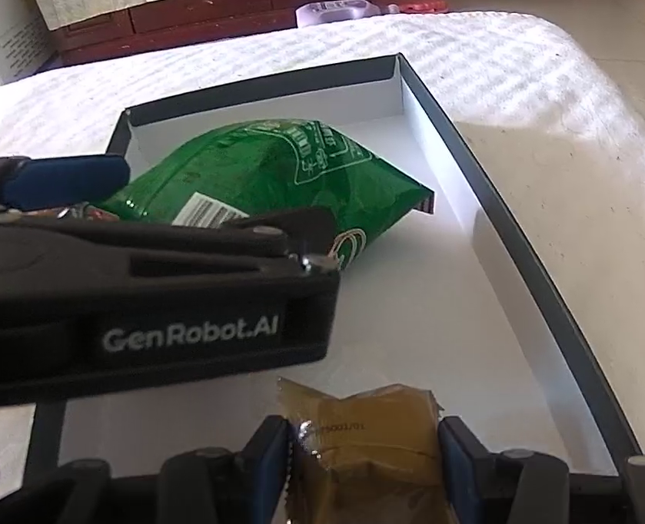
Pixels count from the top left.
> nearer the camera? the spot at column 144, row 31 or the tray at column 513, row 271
tray at column 513, row 271
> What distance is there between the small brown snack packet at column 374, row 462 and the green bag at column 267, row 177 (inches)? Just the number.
4.8
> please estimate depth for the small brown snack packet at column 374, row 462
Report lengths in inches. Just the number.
4.1
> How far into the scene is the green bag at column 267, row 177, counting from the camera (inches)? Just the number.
8.0
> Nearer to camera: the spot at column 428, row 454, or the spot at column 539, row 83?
spot at column 428, row 454
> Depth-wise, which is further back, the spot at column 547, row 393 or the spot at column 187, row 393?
spot at column 187, row 393
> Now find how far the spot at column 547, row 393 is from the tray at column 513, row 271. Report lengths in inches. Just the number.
1.9
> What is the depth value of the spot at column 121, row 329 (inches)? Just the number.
3.9
